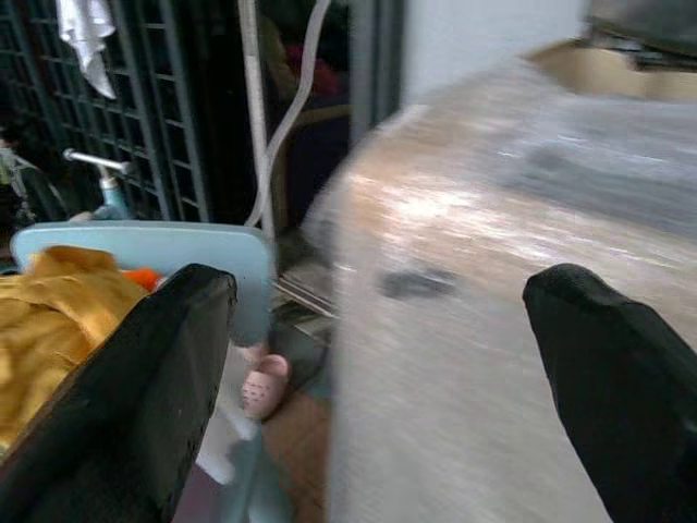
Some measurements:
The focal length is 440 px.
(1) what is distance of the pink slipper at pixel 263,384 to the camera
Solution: It's 106.5 cm away.
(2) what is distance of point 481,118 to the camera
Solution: It's 28.9 cm away.
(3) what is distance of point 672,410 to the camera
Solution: It's 6.0 cm away.
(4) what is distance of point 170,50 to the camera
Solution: It's 107.0 cm away.
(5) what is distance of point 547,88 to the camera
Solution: It's 29.9 cm away.
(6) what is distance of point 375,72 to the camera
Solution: It's 84.9 cm away.
